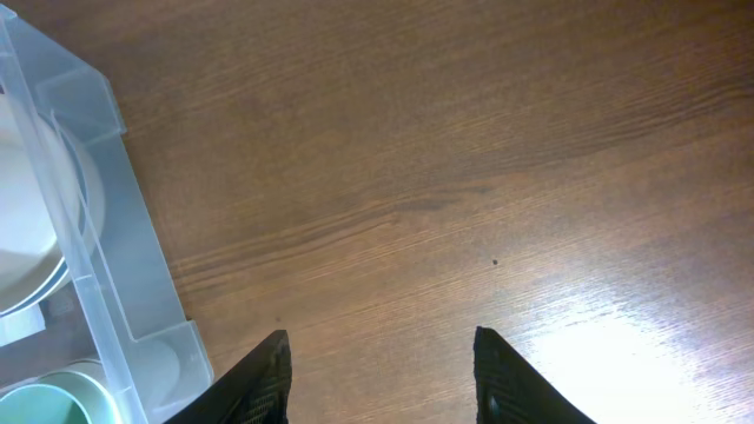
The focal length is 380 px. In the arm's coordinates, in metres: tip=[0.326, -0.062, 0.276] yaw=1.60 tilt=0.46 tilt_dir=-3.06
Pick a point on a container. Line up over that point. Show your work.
Container: pixel (116, 324)
Going straight down, the gripper lands at: (382, 256)
Gap right in the picture ≈ -0.185 m
Gap up in the picture ≈ -0.040 m
Picture right, in the arm's axes = (cos(yaw), sin(yaw)) = (cos(1.60), sin(1.60)) = (-0.029, 1.000)
Picture up, in the arm's axes = (-sin(yaw), cos(yaw)) = (-1.000, -0.029)
Move = gap right × picture right + gap up × picture up = -0.185 × (-0.029, 1.000) + (-0.040) × (-1.000, -0.029) = (0.045, -0.184) m
New position = tip + move = (0.326, -0.062) + (0.045, -0.184) = (0.371, -0.246) m
Length of the move = √(0.045² + (-0.184)²) = 0.189 m
Lined up to begin with (within 0.02 m)? 0.189 ≥ 0.02, so no
